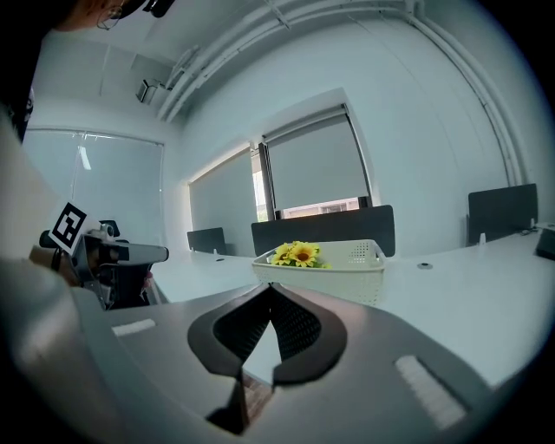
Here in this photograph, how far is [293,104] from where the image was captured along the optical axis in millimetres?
725

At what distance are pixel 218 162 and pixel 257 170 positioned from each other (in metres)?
0.530

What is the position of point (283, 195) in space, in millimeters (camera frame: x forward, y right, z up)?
(1031, 61, 190)

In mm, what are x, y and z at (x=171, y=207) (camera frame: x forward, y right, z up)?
(1537, -1446, 162)

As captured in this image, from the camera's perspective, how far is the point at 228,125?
3.487 ft

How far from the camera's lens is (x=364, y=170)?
0.725 metres

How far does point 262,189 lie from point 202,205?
0.901 metres

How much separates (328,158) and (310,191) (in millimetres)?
266

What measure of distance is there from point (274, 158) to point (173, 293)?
1124mm

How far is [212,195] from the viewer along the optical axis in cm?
141.5

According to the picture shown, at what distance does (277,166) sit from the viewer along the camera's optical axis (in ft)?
3.397

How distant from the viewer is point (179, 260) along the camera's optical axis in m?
1.035

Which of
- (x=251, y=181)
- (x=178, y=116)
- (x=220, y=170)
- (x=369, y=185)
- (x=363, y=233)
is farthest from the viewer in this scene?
(x=178, y=116)

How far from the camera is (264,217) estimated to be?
3.775ft

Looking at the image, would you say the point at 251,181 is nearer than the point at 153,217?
Yes

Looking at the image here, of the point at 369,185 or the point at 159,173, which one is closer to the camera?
the point at 369,185

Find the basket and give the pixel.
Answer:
(352, 268)

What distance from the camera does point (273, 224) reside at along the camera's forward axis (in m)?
0.771
